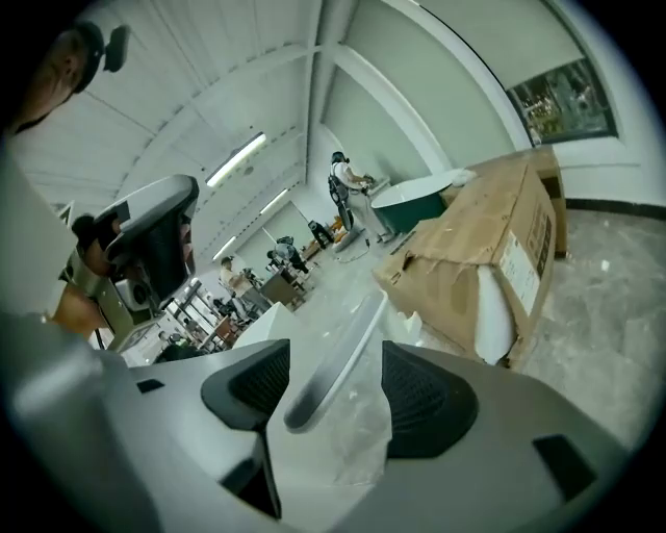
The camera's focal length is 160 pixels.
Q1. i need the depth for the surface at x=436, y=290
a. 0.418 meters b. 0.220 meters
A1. a. 0.418 meters

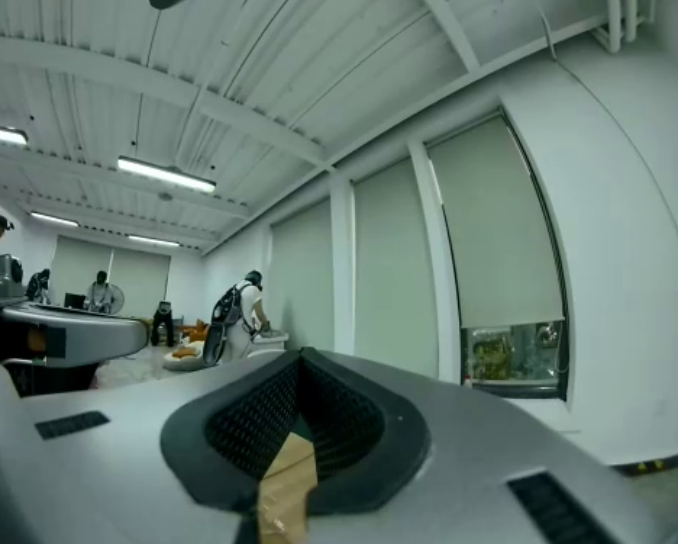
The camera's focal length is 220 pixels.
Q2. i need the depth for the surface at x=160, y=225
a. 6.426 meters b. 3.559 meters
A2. b. 3.559 meters

